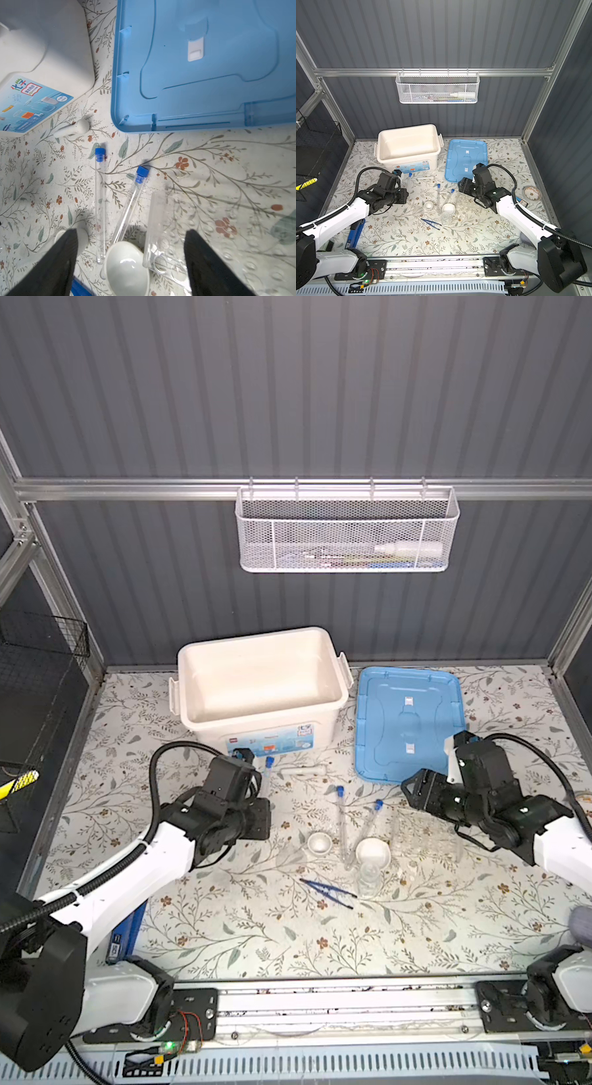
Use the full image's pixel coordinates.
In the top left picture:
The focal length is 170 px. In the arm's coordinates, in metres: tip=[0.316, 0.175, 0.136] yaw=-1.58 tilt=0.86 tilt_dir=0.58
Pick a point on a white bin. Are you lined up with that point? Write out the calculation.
White bin: at (5, 51)
Where the gripper would land if lowered vertically: (185, 209)
Error right in the picture ≈ -0.153 m
Error up in the picture ≈ 0.168 m
Picture right, in the arm's axes = (cos(yaw), sin(yaw)) = (cos(-1.58), sin(-1.58)) = (-0.009, -1.000)
Picture up, in the arm's axes = (-sin(yaw), cos(yaw)) = (1.000, -0.009)
Move = error right × picture right + error up × picture up = -0.153 × (-0.009, -1.000) + 0.168 × (1.000, -0.009) = (0.169, 0.151) m
Goal = tip + move = (0.316, 0.175) + (0.169, 0.151) = (0.485, 0.326) m
Length of the move = √(0.169² + 0.151²) = 0.227 m
Lined up (within 0.02 m)? 0.227 ≥ 0.02, so no
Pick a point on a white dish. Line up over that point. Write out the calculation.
White dish: at (125, 266)
Where the gripper would land if lowered vertically: (185, 209)
Error right in the picture ≈ -0.077 m
Error up in the picture ≈ -0.070 m
Picture right, in the arm's axes = (cos(yaw), sin(yaw)) = (cos(-1.58), sin(-1.58)) = (-0.009, -1.000)
Picture up, in the arm's axes = (-sin(yaw), cos(yaw)) = (1.000, -0.009)
Move = error right × picture right + error up × picture up = -0.077 × (-0.009, -1.000) + (-0.070) × (1.000, -0.009) = (-0.069, 0.078) m
Goal = tip + move = (0.316, 0.175) + (-0.069, 0.078) = (0.247, 0.253) m
Length of the move = √((-0.069)² + 0.078²) = 0.104 m
Lined up before the move (within 0.02 m)? 0.104 ≥ 0.02, so no
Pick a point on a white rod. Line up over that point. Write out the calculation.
White rod: at (72, 129)
Where the gripper would land if lowered vertically: (185, 209)
Error right in the picture ≈ -0.183 m
Error up in the picture ≈ 0.115 m
Picture right, in the arm's axes = (cos(yaw), sin(yaw)) = (cos(-1.58), sin(-1.58)) = (-0.009, -1.000)
Picture up, in the arm's axes = (-sin(yaw), cos(yaw)) = (1.000, -0.009)
Move = error right × picture right + error up × picture up = -0.183 × (-0.009, -1.000) + 0.115 × (1.000, -0.009) = (0.117, 0.182) m
Goal = tip + move = (0.316, 0.175) + (0.117, 0.182) = (0.433, 0.357) m
Length of the move = √(0.117² + 0.182²) = 0.216 m
Lined up before the move (within 0.02 m)? 0.216 ≥ 0.02, so no
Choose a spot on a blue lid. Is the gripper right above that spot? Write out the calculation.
Blue lid: at (236, 64)
Where the gripper would land if lowered vertically: (185, 209)
Error right in the picture ≈ 0.070 m
Error up in the picture ≈ 0.149 m
Picture right, in the arm's axes = (cos(yaw), sin(yaw)) = (cos(-1.58), sin(-1.58)) = (-0.009, -1.000)
Picture up, in the arm's axes = (-sin(yaw), cos(yaw)) = (1.000, -0.009)
Move = error right × picture right + error up × picture up = 0.070 × (-0.009, -1.000) + 0.149 × (1.000, -0.009) = (0.148, -0.071) m
Goal = tip + move = (0.316, 0.175) + (0.148, -0.071) = (0.464, 0.104) m
Length of the move = √(0.148² + (-0.071)²) = 0.164 m
Lined up (within 0.02 m)? 0.164 ≥ 0.02, so no
